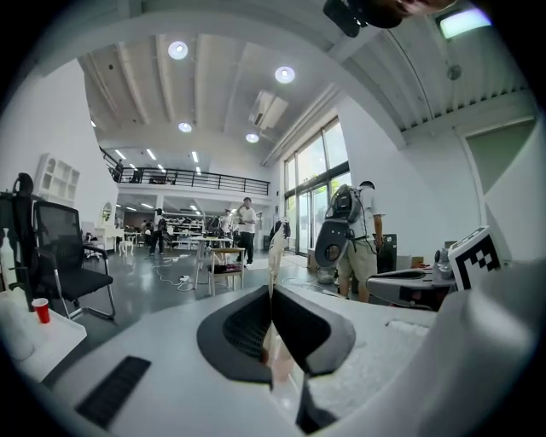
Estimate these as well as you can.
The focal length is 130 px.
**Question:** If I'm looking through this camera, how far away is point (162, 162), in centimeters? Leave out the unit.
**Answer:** 543.9

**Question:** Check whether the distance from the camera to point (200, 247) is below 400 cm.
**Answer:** Yep.

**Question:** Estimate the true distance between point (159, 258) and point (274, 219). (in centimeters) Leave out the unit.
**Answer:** 438.3

